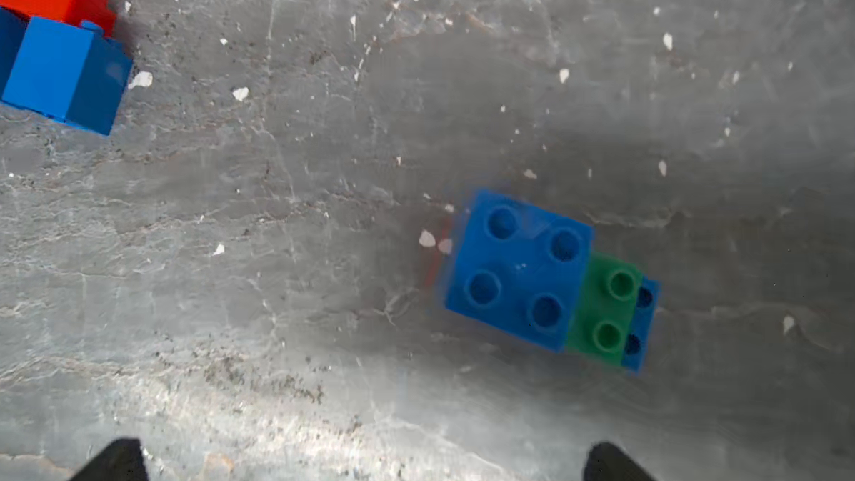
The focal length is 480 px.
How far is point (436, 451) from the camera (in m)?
0.210
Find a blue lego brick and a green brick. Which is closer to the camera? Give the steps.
Blue lego brick: at (70, 73), depth ≈ 21.1 cm
Green brick: at (598, 333), depth ≈ 15.5 cm
Compare the depths: 15.5 < 21.1
Answer: green brick
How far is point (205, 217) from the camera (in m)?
0.231
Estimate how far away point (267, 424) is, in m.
0.217
